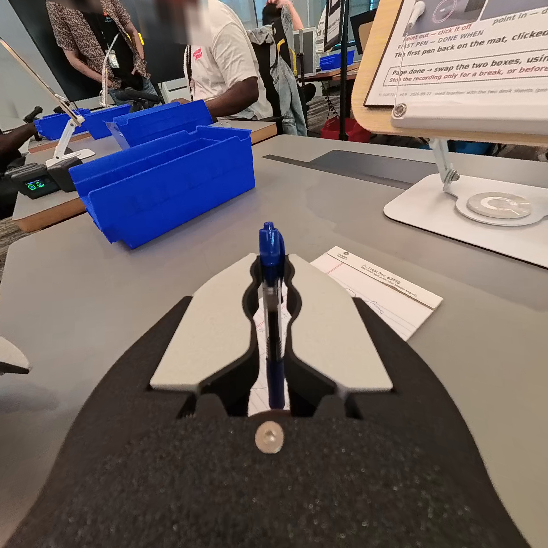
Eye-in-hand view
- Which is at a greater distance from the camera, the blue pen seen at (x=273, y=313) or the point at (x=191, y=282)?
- The point at (x=191, y=282).
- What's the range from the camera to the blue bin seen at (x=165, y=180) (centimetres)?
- ~35.9 cm.
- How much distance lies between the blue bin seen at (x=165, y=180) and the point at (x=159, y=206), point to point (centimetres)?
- ~4.3 cm.
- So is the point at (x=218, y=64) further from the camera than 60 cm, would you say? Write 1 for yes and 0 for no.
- 1
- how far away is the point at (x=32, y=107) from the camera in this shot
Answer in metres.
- ~2.953 m.
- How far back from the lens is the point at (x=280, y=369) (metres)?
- ~0.142 m.
